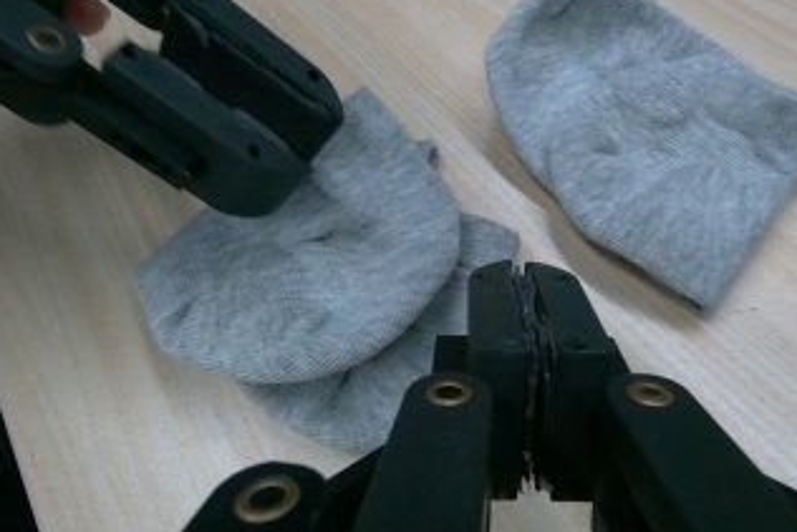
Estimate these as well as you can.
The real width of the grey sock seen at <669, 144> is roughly 0.091 m.
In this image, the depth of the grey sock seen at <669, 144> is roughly 0.153 m.
